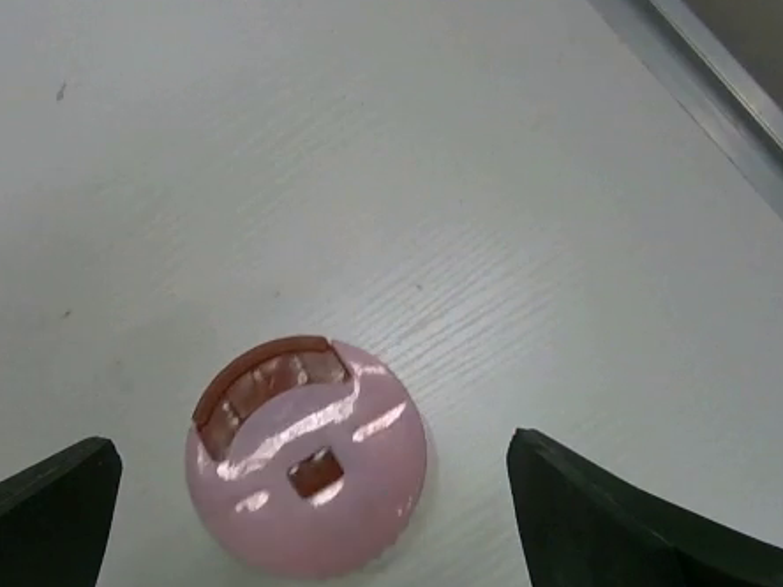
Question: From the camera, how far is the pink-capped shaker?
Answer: The camera is 12.8 cm from the pink-capped shaker.

